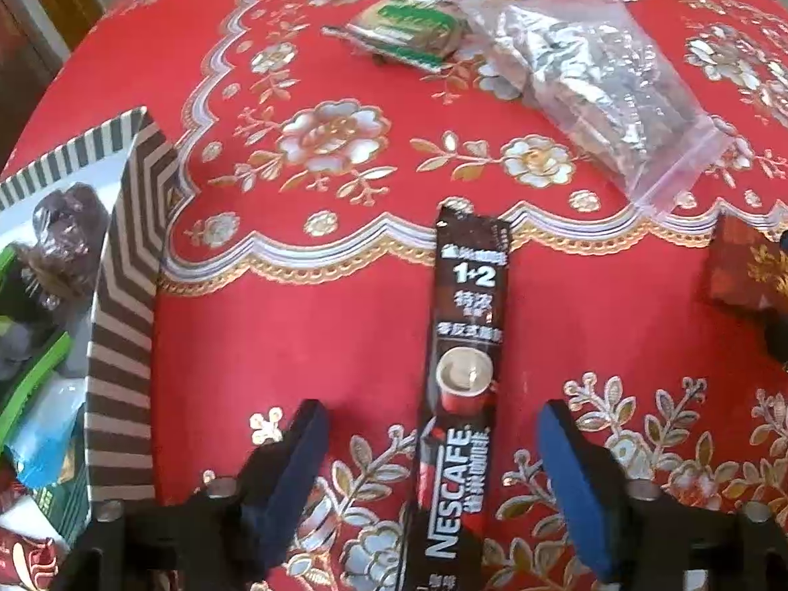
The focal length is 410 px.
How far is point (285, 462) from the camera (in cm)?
8.4
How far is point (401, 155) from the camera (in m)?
0.158
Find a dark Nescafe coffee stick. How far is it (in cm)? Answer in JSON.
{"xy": [437, 587], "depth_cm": 9.5}
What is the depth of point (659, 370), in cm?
12.8
